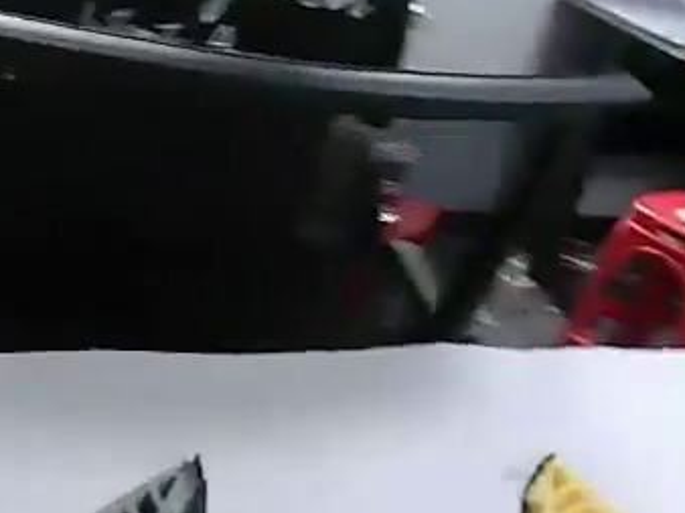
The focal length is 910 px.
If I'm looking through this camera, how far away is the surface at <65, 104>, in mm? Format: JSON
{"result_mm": 514}
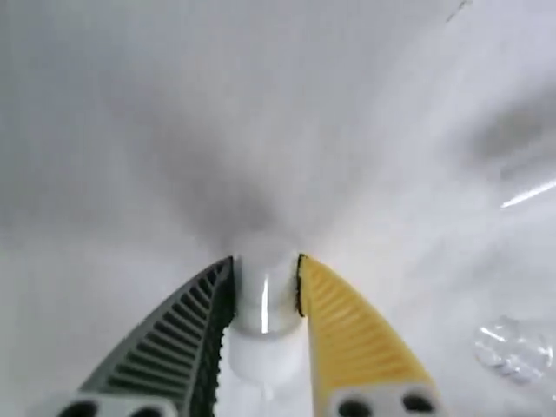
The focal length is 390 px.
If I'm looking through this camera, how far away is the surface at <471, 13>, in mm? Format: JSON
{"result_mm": 120}
